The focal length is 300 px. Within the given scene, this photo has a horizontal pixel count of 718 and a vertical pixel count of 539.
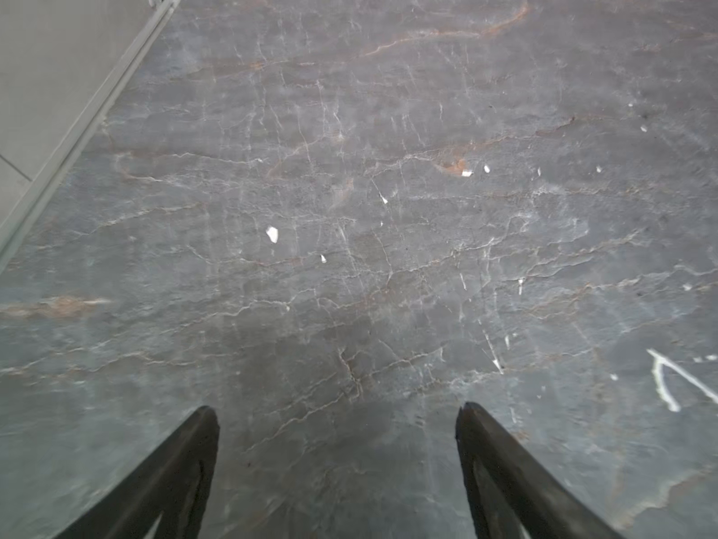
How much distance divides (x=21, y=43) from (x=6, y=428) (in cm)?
26.4

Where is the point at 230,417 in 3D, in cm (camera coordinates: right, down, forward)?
(-5.8, 6.2, 13.5)

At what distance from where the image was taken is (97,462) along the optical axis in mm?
125

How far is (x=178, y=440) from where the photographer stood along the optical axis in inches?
3.05

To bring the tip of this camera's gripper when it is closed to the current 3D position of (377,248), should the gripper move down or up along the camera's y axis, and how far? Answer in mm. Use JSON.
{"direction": "up", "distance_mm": 59}

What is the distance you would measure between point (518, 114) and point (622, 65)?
0.115 meters

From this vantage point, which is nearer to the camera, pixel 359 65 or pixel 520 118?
pixel 520 118

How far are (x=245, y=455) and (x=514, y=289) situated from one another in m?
0.152

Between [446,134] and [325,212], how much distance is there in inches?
4.15

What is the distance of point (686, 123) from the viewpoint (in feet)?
0.755

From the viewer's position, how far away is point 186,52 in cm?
24.7

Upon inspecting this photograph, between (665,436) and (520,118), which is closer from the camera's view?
(665,436)

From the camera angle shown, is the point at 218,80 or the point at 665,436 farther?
the point at 218,80

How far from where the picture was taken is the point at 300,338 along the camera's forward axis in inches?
5.95

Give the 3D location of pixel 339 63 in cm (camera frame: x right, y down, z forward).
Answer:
(-1.7, -16.2, 24.6)

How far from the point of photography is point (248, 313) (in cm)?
15.5

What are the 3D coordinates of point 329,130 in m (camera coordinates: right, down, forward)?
(-0.022, -0.094, 0.213)

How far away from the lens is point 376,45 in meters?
0.258

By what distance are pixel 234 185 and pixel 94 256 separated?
8.9 cm

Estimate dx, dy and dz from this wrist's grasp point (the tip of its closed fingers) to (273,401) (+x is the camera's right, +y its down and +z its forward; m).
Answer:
(-0.032, 0.010, 0.043)

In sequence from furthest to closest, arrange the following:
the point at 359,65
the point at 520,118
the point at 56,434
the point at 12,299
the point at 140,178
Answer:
the point at 359,65 → the point at 520,118 → the point at 140,178 → the point at 12,299 → the point at 56,434

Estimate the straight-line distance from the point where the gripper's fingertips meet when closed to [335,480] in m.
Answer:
0.047

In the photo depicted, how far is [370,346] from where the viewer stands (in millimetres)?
152

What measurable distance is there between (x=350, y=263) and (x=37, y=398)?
16.2cm

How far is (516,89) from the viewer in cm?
24.0

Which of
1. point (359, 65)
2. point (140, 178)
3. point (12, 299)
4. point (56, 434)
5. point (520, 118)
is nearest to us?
point (56, 434)

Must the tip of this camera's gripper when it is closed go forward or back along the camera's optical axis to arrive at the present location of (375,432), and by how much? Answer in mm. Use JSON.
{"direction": "forward", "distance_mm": 40}
